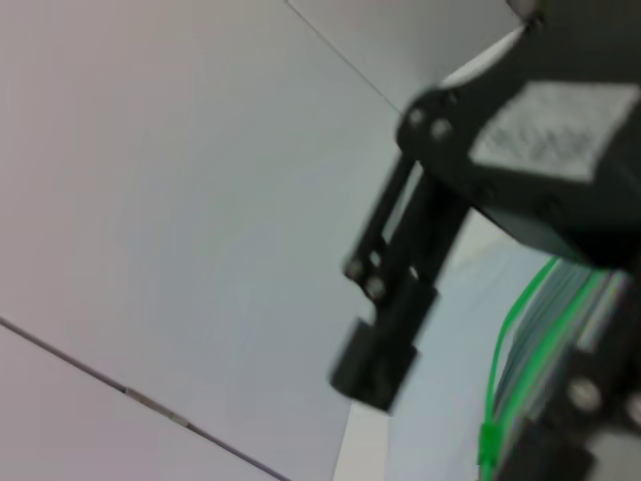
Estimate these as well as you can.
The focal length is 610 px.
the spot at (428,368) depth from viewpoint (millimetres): 431
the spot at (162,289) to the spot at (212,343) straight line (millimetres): 50
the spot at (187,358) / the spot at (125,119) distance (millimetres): 169
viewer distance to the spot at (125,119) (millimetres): 423
